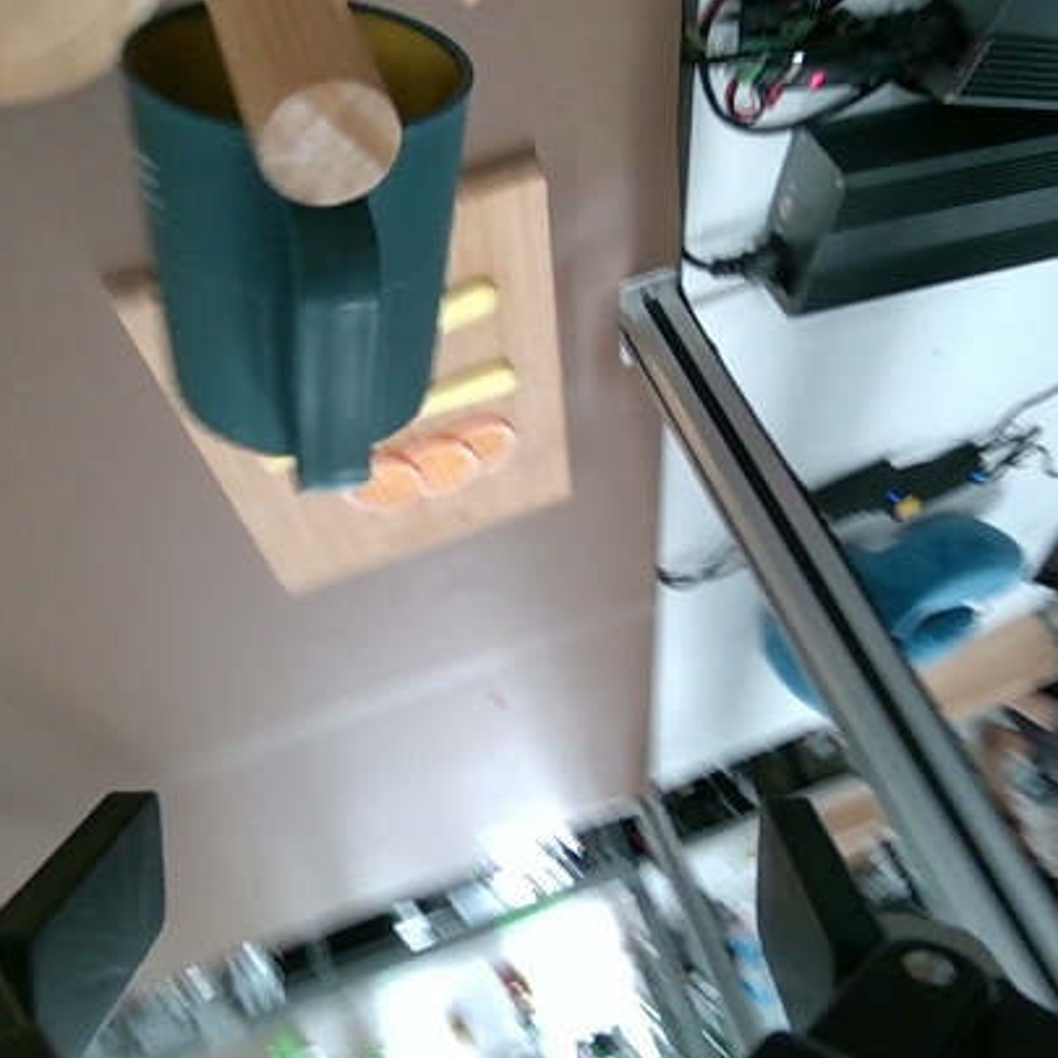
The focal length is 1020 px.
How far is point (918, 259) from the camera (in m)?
0.679
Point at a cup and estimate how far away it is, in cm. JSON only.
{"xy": [301, 309], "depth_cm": 18.5}
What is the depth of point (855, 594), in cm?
54.7
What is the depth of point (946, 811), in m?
0.480
